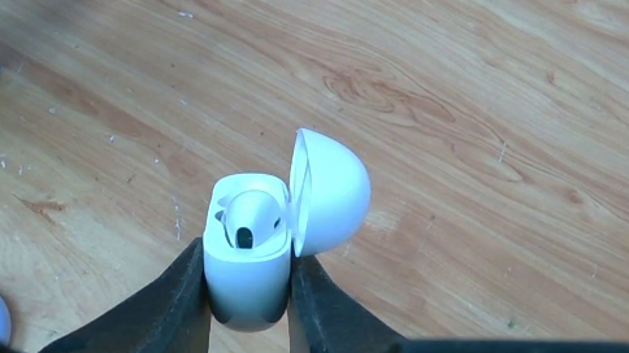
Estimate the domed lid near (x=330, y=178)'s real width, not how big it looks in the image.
19 mm
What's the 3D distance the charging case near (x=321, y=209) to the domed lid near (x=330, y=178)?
8 mm
